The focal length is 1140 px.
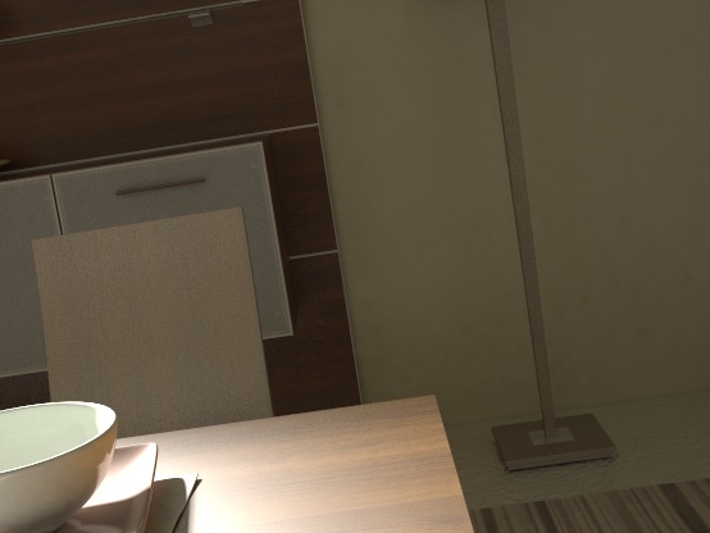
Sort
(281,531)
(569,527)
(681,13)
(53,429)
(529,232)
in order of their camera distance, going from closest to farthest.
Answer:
(281,531), (53,429), (569,527), (529,232), (681,13)

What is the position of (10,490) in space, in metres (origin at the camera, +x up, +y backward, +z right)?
(-0.21, -1.05, -0.32)

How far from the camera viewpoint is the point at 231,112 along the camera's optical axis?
11.5 feet

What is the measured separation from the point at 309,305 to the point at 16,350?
92 cm

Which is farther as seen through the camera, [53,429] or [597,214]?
[597,214]

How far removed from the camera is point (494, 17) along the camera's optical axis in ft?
10.5

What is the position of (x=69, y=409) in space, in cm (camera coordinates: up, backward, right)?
(-16, -125, -32)

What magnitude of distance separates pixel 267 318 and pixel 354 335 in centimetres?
48

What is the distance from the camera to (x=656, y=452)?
3.28m

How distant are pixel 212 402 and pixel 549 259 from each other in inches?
79.8

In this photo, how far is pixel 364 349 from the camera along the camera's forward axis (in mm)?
3701

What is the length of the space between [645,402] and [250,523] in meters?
2.78

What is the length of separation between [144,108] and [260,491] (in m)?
2.47

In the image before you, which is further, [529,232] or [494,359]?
[494,359]

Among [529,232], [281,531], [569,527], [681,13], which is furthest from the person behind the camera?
[681,13]

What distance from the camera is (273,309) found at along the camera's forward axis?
328cm

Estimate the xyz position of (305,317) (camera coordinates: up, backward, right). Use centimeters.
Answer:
(-16, -364, -16)

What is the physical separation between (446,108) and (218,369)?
192 centimetres

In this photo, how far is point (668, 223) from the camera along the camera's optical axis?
11.9 feet

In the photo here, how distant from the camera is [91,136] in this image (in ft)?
11.6

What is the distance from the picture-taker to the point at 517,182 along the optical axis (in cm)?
328

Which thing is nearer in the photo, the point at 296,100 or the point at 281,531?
the point at 281,531

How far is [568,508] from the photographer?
2991 mm
